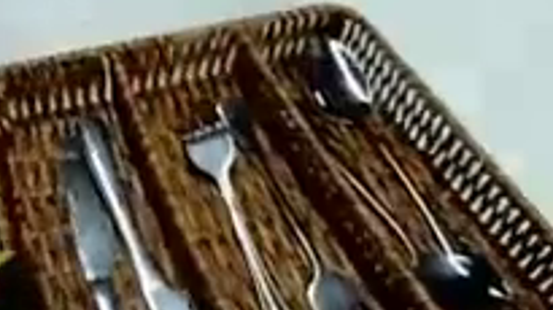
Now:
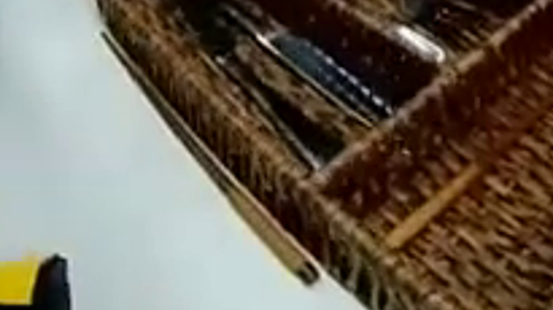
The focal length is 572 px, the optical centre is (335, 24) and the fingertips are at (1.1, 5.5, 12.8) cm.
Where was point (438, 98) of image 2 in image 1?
out of view
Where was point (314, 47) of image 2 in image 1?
out of view
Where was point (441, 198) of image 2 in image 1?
out of view
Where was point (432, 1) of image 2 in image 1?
[350, 297]
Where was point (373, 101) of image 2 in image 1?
out of view
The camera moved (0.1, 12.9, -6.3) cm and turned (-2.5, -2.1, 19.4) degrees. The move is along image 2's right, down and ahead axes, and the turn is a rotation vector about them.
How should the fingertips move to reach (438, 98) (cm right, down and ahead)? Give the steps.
In image 1: out of view, so can't triangulate
Depth ≈ 22.9 cm
Right of the camera = (x − centre x) × depth ÷ focal length = (438 − 335) × 22.9 ÷ 572 = 4.1 cm
Down from the camera = (y − centre y) × depth ÷ focal length = (98 − 24) × 22.9 ÷ 572 = 3.0 cm
Offset = (right, down, depth) − fingertips = (4.1, 3.0, 22.9) − (1.1, 5.5, 12.8) = (3.0, -2.5, 10.1) cm
Between the fingers? no
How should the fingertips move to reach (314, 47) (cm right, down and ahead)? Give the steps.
In image 1: out of view, so can't triangulate
Depth ≈ 31.6 cm
Right of the camera = (x − centre x) × depth ÷ focal length = (314 − 335) × 31.6 ÷ 572 = -1.2 cm
Down from the camera = (y − centre y) × depth ÷ focal length = (47 − 24) × 31.6 ÷ 572 = 1.3 cm
Offset = (right, down, depth) − fingertips = (-1.2, 1.3, 31.6) − (1.1, 5.5, 12.8) = (-2.3, -4.2, 18.8) cm
Between the fingers? no
